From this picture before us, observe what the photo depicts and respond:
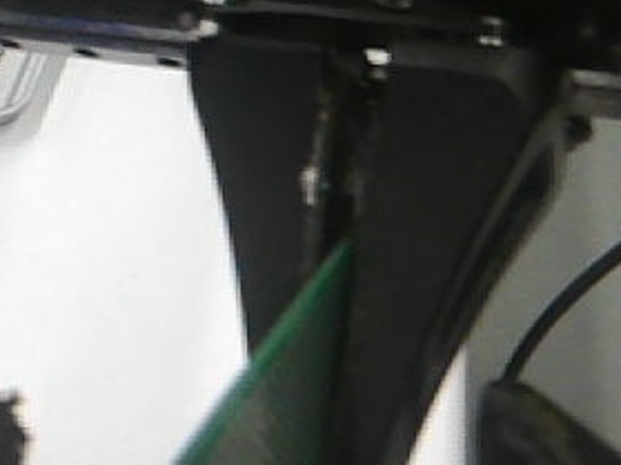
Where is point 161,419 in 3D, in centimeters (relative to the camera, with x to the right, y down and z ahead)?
(-5.0, 6.3, 36.5)

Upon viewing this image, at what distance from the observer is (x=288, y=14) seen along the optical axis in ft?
0.49

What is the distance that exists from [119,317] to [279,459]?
270mm

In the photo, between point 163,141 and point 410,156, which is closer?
point 410,156

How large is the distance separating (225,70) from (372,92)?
0.069ft

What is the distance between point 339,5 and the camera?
14.5 centimetres

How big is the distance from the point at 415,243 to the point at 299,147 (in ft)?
0.07

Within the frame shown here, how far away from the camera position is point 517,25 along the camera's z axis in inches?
5.69

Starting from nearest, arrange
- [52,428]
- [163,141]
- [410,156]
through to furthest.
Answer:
1. [410,156]
2. [52,428]
3. [163,141]

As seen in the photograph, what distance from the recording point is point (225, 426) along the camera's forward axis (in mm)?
104

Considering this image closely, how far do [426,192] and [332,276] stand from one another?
0.64 inches

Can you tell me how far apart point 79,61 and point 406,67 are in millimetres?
345

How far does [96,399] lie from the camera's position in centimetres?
36.5

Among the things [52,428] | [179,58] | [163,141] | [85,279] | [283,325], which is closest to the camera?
[283,325]

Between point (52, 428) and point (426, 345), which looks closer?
point (426, 345)

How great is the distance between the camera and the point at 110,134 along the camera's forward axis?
440mm

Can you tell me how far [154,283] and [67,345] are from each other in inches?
1.61

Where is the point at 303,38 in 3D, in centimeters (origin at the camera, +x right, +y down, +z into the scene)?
(-0.1, -2.6, 14.8)

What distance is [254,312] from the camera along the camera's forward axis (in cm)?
15.4

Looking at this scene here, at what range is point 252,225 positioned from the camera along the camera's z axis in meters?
0.15

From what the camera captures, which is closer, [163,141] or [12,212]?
[12,212]

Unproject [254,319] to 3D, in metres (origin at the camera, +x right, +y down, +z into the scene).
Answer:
(-0.008, 0.012, 0.155)

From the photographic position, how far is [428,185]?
14.0 centimetres
